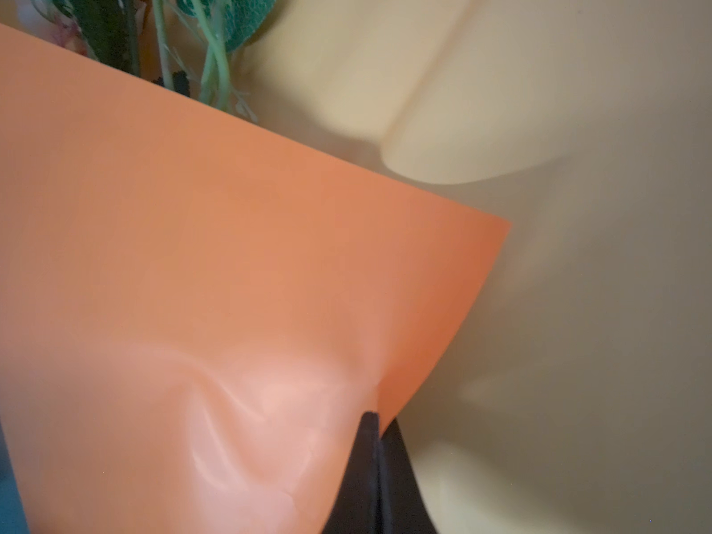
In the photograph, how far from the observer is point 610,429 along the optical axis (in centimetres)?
8.0

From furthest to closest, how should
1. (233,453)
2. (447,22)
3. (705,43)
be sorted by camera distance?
(233,453) → (447,22) → (705,43)

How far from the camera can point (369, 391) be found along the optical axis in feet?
0.362

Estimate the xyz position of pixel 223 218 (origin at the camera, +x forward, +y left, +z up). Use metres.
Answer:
(0.122, 0.053, 0.018)

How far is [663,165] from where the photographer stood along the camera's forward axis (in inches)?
2.89

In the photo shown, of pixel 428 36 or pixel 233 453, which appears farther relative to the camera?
pixel 233 453

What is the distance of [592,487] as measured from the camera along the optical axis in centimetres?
8.2

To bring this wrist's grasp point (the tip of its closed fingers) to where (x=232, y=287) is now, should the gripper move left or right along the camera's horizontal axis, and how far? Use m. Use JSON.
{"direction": "left", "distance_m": 0.053}

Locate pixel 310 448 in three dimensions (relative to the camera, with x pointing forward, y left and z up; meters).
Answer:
(0.116, 0.017, -0.064)

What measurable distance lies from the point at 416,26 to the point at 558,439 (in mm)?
136

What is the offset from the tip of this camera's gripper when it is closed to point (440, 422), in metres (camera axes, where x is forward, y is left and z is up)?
(0.008, -0.025, -0.002)

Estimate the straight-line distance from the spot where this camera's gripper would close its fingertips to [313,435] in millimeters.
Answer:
31

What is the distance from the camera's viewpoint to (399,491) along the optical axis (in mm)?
64

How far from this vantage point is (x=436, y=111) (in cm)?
10.1

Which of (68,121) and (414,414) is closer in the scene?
(414,414)

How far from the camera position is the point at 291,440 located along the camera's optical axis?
118 mm

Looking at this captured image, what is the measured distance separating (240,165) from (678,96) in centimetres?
13.9

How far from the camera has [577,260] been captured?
0.083m

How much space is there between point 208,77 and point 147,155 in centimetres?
4.1

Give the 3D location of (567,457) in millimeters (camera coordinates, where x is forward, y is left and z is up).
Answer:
(85, -62, -52)

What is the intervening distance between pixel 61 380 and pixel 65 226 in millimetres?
69

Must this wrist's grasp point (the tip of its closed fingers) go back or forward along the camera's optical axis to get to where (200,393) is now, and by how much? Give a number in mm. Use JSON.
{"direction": "forward", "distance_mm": 30}

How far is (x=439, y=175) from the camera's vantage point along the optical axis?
0.100 m

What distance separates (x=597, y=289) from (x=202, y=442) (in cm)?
15.0

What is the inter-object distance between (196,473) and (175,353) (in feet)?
0.153

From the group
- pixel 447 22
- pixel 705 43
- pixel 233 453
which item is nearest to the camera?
pixel 705 43

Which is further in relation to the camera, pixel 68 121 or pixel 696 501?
pixel 68 121
